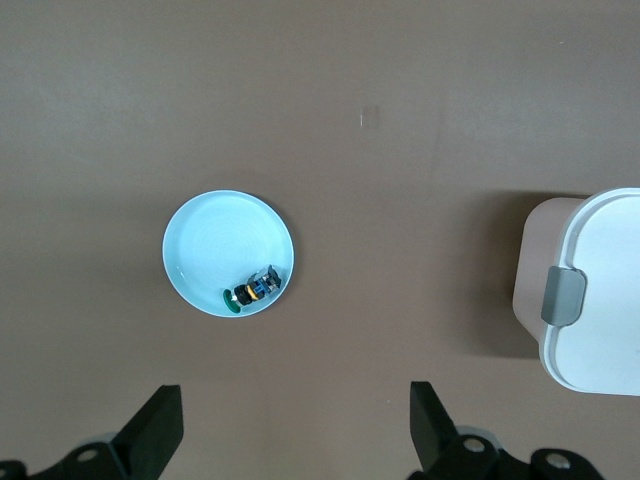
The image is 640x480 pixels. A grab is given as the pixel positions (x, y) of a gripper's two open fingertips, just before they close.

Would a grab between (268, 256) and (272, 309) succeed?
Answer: No

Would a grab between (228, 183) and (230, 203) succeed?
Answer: Yes

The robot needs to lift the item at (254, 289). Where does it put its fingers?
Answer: [[246, 270], [280, 303]]

